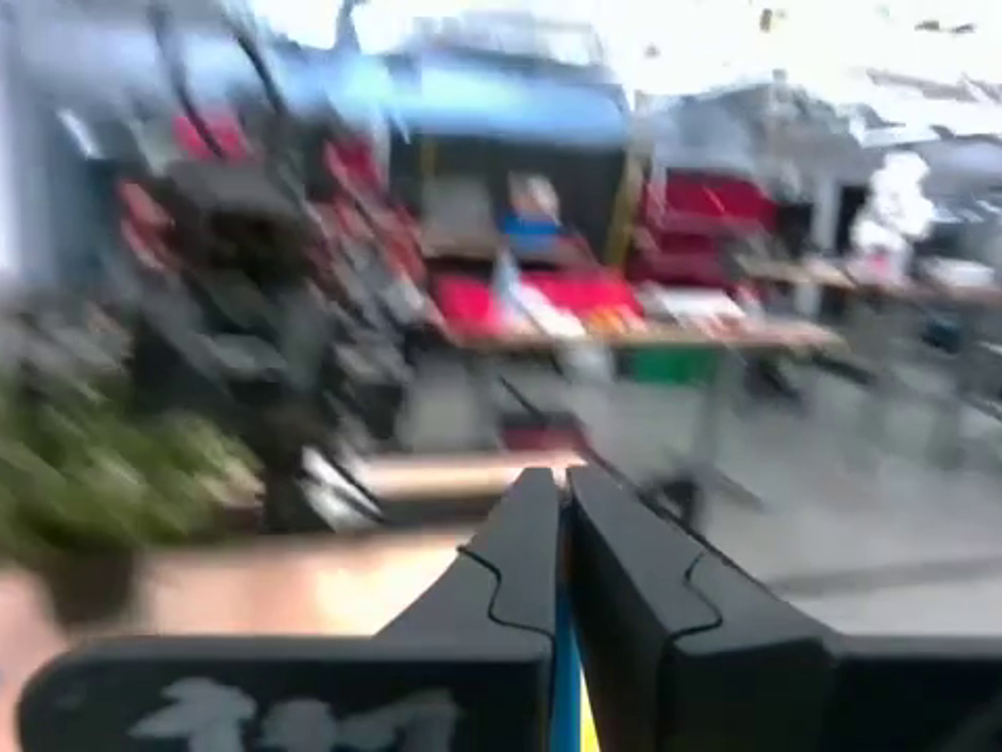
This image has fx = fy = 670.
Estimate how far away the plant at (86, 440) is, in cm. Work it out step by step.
Real size ≈ 12.2 cm
Edges: (82, 554), (90, 373)
Size in the image = √((90 - 82)² + (554 - 373)²) = 181 px
Depth = focal length · real size / size in the image = 670 · 12.2 / 181 = 45.2 cm
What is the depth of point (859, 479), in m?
3.369
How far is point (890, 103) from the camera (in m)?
4.296
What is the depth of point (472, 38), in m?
4.044
